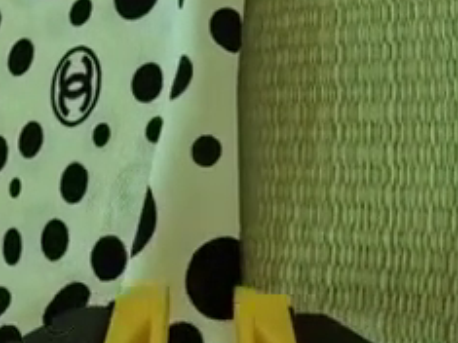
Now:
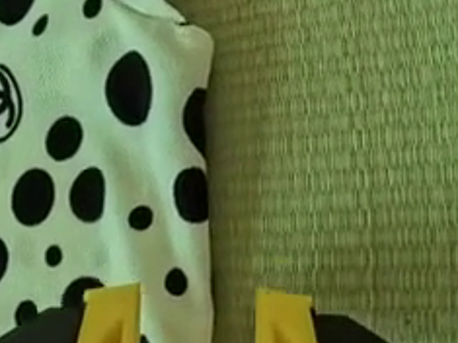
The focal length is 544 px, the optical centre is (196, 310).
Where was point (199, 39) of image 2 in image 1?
out of view
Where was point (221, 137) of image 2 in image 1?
out of view
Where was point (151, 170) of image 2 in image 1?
out of view
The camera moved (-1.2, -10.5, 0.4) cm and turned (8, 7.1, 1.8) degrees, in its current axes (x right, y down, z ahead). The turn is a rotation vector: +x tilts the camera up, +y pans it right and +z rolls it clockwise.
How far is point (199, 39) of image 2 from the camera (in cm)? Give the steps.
Same point in image 1: out of view, so can't triangulate
Estimated depth: about 18.8 cm
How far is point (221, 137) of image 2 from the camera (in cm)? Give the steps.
Same point in image 1: out of view, so can't triangulate
Estimated depth: about 19.4 cm
